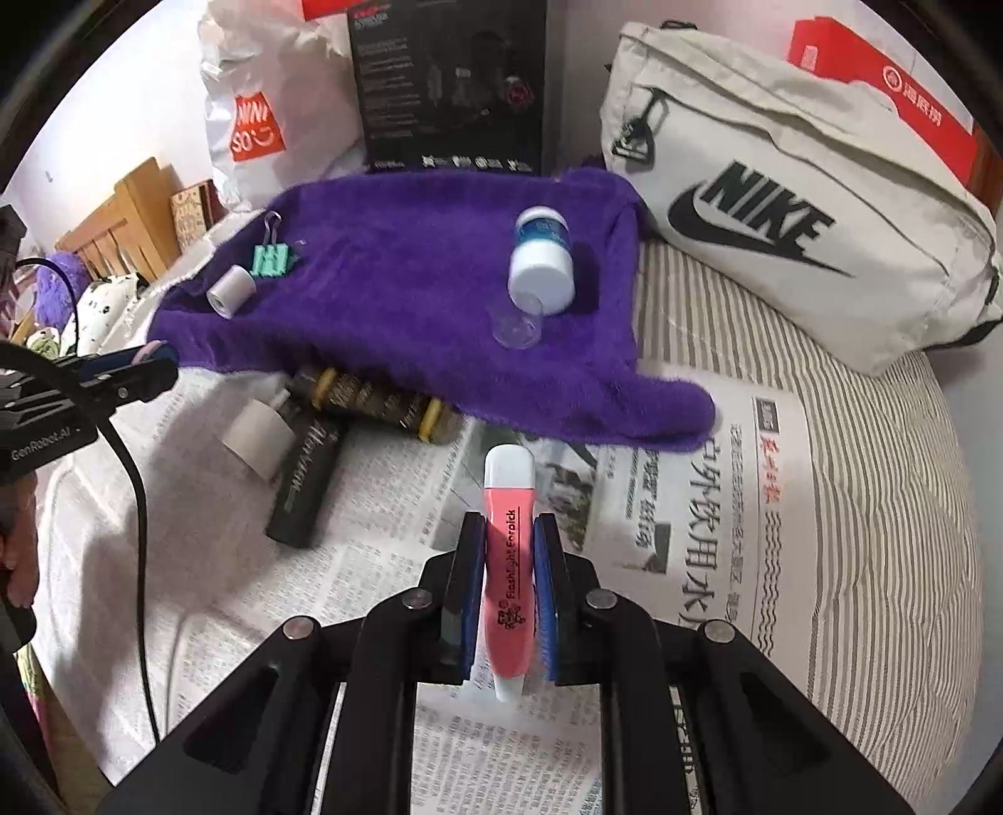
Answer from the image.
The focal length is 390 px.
Q: Please work out how wide the white cap near (x=509, y=468) is. Report lengths in millimetres. Roughly is fine. Write numbers in words.
A: seventeen millimetres
Q: What depth does the camera see the dark Grand Reserve tube near (x=311, y=462) at? Report lengths in millimetres. Roughly is fine. Write numbers in words.
A: one hundred fifty-eight millimetres
